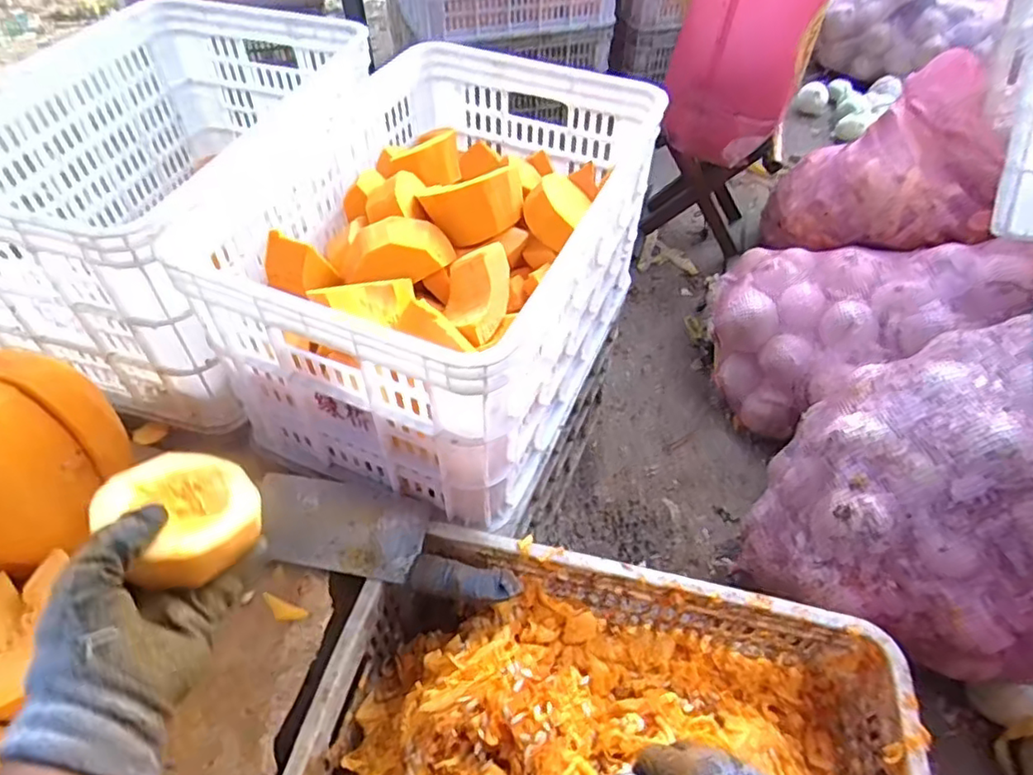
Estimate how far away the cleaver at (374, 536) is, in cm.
65.8
